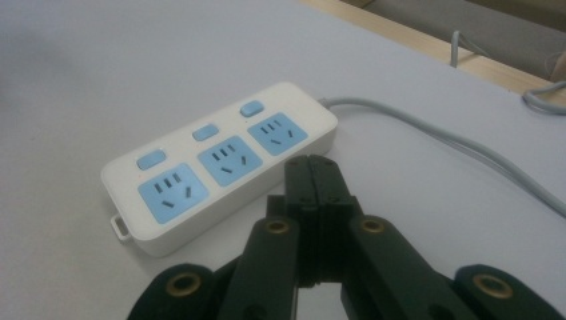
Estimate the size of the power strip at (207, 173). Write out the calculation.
Actual size ~ 18.0 cm
Endpoints: (110, 222), (330, 112)
Size in the image = sqrt((330 - 110)**2 + (222 - 112)**2) = 246 px
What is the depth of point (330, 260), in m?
0.082
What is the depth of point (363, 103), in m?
0.283
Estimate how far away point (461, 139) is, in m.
0.258
